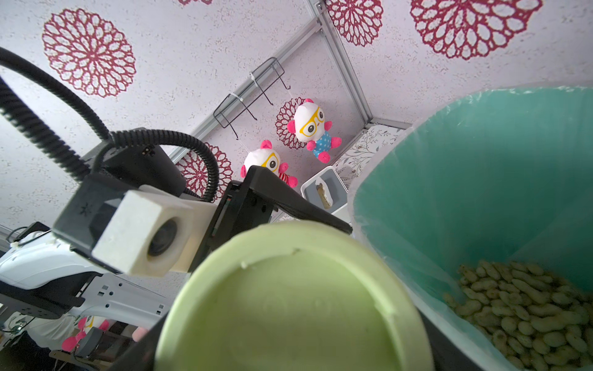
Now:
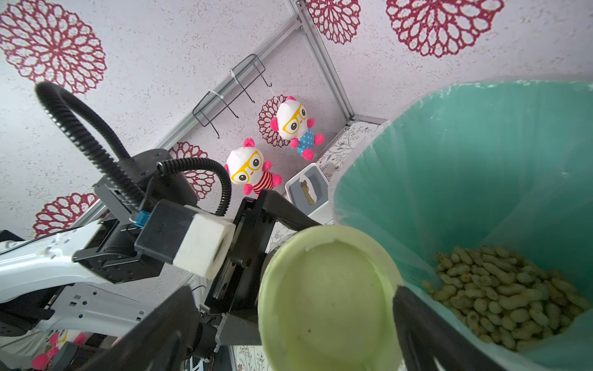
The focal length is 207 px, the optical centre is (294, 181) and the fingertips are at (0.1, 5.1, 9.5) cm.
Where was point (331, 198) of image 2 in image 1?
[350, 204]
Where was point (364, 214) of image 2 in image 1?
[384, 222]
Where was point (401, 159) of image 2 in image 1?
[425, 166]
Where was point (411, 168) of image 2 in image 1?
[435, 176]
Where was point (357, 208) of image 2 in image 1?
[377, 216]
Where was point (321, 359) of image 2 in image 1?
out of view
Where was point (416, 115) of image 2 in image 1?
[442, 121]
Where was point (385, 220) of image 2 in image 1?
[405, 228]
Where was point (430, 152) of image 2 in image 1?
[457, 160]
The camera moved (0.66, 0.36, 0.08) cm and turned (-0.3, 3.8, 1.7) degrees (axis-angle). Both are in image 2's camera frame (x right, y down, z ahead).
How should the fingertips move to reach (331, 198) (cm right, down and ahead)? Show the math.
Same point in image 1: (350, 204)
Lens distortion: small
With the camera's turn undone = (350, 204) rotated by (0.3, -3.8, -1.7) degrees = (336, 201)
Disparity in x = 336 − 331 = 5 px, too small to triangulate
Depth ≈ 23.9 cm
Right of the camera ≈ 4.3 cm
Down from the camera ≈ 1.8 cm
From the fingertips = (right, down, depth) − fingertips = (4.3, 1.8, 23.9) − (0.1, 5.1, 9.5) = (4.2, -3.3, 14.4) cm
Between the fingers? no
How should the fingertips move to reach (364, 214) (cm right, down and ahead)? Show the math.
Same point in image 1: (384, 222)
Lens distortion: small
With the camera's turn undone = (384, 222) rotated by (0.3, -3.8, -1.7) degrees = (369, 217)
Disparity in x = 369 − 364 = 5 px, too small to triangulate
Depth ≈ 26.1 cm
Right of the camera ≈ 8.9 cm
Down from the camera ≈ 3.8 cm
From the fingertips = (right, down, depth) − fingertips = (8.9, 3.8, 26.1) − (0.1, 5.1, 9.5) = (8.8, -1.3, 16.6) cm
Between the fingers? no
